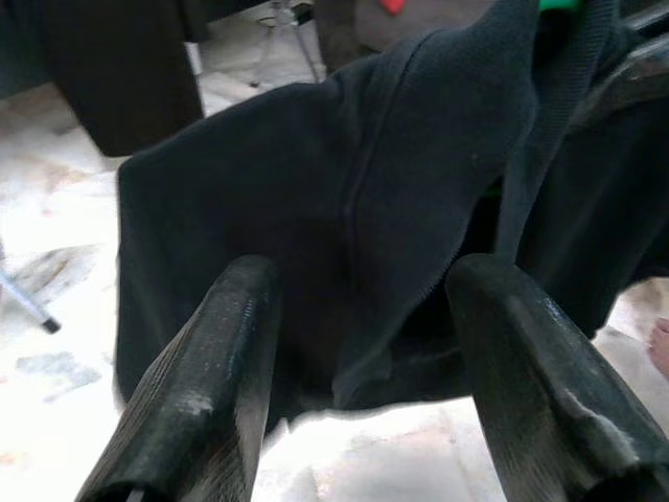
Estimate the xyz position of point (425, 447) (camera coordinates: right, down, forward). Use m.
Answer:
(0.168, 0.385, 0.814)

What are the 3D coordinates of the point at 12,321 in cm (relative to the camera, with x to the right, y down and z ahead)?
(-74.9, 16.7, 95.5)

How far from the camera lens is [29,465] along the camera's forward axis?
30.18 inches

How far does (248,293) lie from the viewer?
74 millimetres

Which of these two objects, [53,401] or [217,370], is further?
[53,401]

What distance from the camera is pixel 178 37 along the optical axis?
0.943 meters

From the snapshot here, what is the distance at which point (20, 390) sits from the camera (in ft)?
2.800

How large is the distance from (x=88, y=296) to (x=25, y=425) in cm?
29.8

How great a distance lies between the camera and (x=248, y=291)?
0.074m

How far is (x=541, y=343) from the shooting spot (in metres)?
0.063

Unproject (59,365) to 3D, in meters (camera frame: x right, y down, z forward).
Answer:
(-0.597, 0.249, 0.889)

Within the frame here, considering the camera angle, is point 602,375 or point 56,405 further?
point 56,405

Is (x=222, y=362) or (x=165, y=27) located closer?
(x=222, y=362)

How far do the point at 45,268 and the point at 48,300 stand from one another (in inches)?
4.33

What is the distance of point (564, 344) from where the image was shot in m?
0.062

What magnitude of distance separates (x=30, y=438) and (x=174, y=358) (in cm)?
98.8

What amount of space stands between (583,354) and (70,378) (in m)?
1.040

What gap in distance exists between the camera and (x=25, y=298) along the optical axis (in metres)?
0.899

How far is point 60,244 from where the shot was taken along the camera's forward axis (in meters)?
1.110

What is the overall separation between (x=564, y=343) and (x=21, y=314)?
1197mm

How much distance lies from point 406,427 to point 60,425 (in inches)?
26.64
